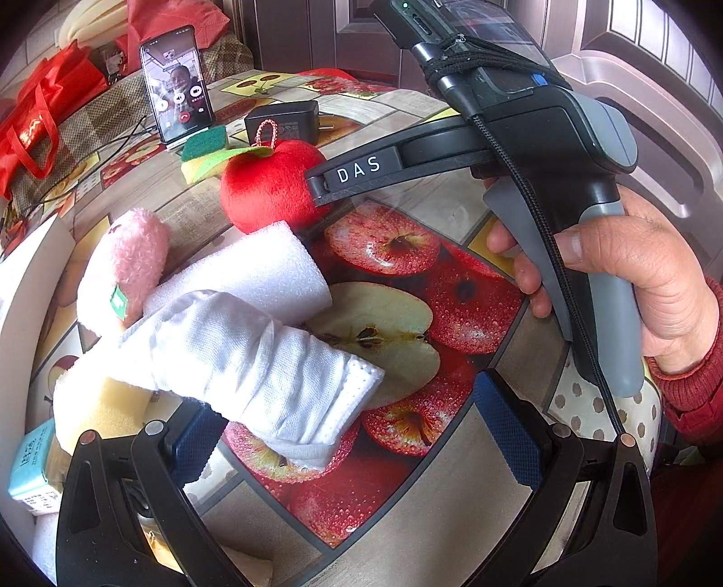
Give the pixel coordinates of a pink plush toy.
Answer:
(127, 262)

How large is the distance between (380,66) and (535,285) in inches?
27.64

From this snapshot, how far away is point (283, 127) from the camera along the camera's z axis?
0.208 metres

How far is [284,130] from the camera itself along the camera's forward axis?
0.690 ft

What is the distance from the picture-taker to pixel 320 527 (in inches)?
3.03

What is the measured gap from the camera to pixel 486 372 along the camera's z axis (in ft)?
0.326

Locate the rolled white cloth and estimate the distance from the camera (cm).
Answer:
[253, 366], 7.1 cm

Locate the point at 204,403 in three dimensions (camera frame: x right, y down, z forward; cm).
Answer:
(-5.2, 3.6, 7.8)

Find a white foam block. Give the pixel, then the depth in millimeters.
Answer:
[253, 276], 113 millimeters

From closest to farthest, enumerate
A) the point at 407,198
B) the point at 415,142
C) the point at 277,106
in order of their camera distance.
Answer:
the point at 415,142, the point at 407,198, the point at 277,106

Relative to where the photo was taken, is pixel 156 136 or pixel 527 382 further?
pixel 156 136

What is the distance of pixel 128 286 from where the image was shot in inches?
3.92

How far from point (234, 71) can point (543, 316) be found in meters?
0.809

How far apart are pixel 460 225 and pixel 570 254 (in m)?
0.093

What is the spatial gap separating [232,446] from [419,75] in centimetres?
70.5

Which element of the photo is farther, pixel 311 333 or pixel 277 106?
pixel 277 106

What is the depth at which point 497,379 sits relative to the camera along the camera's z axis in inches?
3.71

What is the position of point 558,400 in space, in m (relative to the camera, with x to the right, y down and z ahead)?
(0.098, 0.051, 0.103)

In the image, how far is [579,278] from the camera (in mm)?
91

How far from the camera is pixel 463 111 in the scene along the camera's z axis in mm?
75
